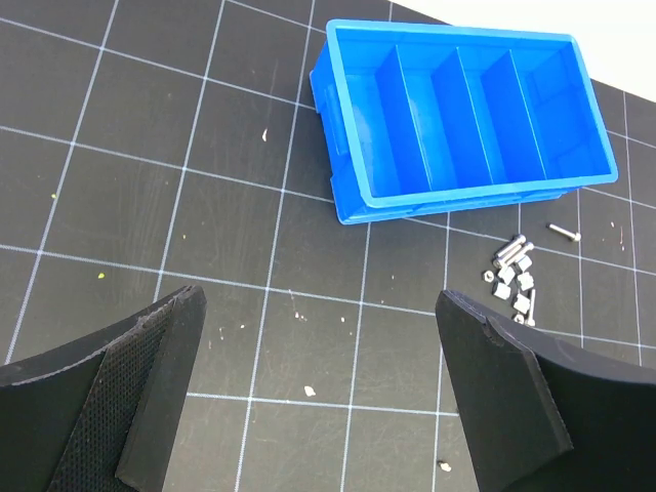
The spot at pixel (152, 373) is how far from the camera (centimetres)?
10.4cm
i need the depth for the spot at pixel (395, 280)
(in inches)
18.1in
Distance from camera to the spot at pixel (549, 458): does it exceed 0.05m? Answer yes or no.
yes
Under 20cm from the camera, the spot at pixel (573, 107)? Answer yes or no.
no
